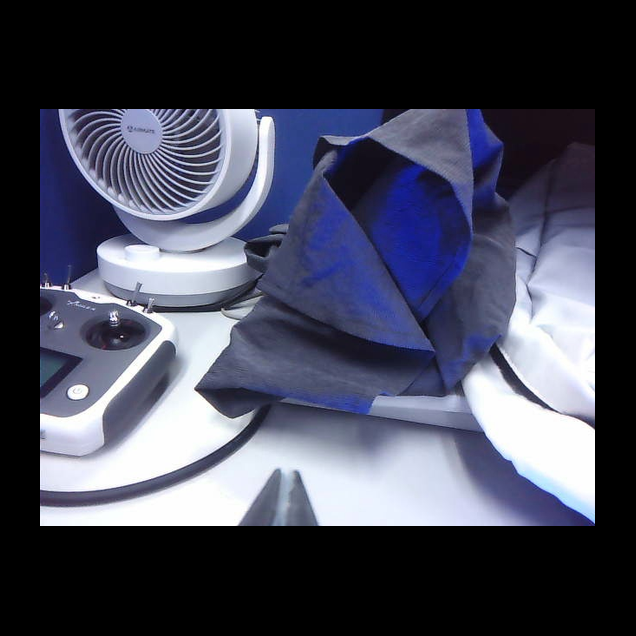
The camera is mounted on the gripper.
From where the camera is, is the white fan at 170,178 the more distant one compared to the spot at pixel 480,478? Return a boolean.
true
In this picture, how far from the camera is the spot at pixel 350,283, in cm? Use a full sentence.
The distance from the camera to the spot at pixel 350,283 comes out to 28.1 cm.
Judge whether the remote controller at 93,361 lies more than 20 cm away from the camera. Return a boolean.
true
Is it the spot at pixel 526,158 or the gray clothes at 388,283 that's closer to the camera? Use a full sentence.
When the spot at pixel 526,158 and the gray clothes at 388,283 are compared by distance to the camera, the closer is the gray clothes at 388,283.
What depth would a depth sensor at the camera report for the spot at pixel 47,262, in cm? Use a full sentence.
The camera is separated from the spot at pixel 47,262 by 46.5 cm.
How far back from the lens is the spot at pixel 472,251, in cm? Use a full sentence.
The spot at pixel 472,251 has a depth from the camera of 31.3 cm.
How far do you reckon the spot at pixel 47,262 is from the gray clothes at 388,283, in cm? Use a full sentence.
The 3D distance between the spot at pixel 47,262 and the gray clothes at 388,283 comes to 41.6 cm.
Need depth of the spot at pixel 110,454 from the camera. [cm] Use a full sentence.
The range from the camera to the spot at pixel 110,454 is 28.5 cm.
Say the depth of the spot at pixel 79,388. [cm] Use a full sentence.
The range from the camera to the spot at pixel 79,388 is 27.9 cm.
